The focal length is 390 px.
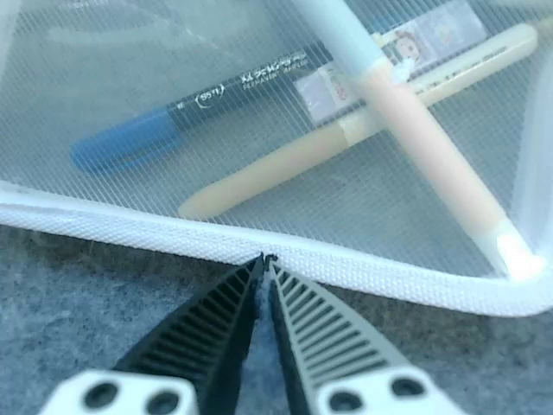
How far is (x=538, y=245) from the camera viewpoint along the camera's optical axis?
129 millimetres

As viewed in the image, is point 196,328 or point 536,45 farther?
point 536,45

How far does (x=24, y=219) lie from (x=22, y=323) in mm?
39

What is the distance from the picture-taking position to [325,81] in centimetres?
14.4

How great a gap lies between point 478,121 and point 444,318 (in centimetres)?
7.0

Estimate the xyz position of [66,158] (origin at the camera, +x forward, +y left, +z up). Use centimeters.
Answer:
(15.4, 8.2, 2.1)

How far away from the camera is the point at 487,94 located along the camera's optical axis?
0.140 metres

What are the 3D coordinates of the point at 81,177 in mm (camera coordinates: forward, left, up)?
(152, 75, 13)

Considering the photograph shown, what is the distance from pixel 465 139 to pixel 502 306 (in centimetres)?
5.8

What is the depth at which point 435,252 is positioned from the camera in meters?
0.136

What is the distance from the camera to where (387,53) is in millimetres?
142

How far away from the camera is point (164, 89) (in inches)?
6.02

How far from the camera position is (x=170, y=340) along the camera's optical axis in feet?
0.313

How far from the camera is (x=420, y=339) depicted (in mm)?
129

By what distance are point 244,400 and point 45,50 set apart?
0.156m

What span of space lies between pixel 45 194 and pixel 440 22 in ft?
0.529

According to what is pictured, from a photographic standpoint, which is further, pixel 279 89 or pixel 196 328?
pixel 279 89

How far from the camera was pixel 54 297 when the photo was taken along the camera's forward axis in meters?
0.145

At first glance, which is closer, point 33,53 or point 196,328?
point 196,328

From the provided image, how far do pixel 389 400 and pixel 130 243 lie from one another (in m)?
0.098

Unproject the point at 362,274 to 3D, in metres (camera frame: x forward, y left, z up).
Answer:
(0.128, -0.029, -0.020)
